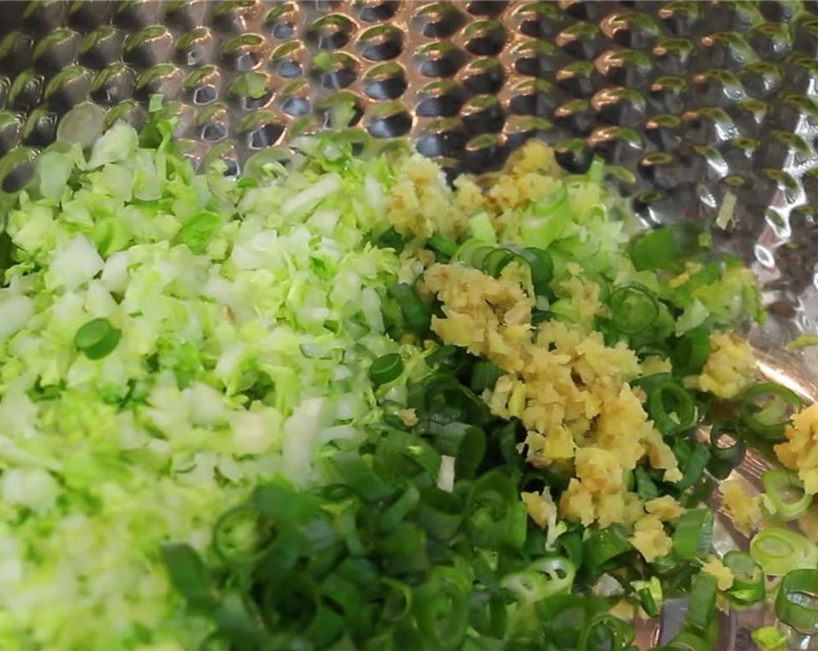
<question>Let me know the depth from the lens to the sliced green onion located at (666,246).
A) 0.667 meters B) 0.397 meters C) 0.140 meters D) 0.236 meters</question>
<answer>D</answer>
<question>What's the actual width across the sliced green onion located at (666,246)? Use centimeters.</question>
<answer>0.7 centimeters.</answer>
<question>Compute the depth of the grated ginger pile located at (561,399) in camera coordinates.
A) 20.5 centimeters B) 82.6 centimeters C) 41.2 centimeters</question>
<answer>A</answer>
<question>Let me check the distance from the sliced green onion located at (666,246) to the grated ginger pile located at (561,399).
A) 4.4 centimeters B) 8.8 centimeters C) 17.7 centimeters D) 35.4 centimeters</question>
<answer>A</answer>
